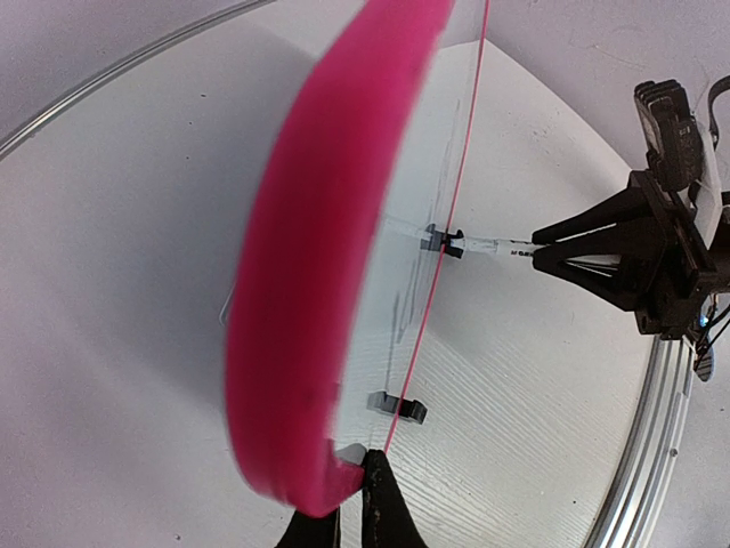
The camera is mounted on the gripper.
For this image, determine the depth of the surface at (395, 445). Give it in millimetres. 281 mm
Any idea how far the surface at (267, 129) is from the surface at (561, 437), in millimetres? 424 mm
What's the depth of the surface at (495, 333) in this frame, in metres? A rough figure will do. 0.34 m
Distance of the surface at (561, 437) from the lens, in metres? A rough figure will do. 0.32 m
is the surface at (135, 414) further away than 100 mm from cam yes
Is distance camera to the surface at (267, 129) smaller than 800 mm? yes
